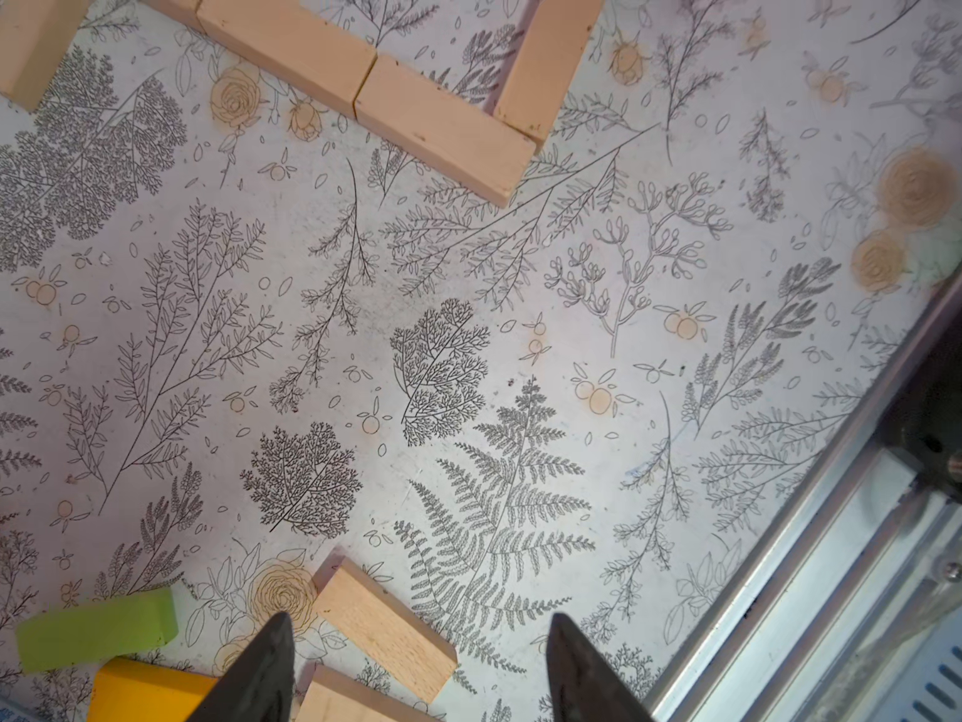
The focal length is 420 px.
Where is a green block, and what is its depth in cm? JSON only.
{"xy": [111, 628], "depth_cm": 21.3}
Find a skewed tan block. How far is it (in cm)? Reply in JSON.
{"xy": [354, 602], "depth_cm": 20.8}
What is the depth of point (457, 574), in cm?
22.1
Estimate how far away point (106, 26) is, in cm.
22.1
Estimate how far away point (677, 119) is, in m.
0.22
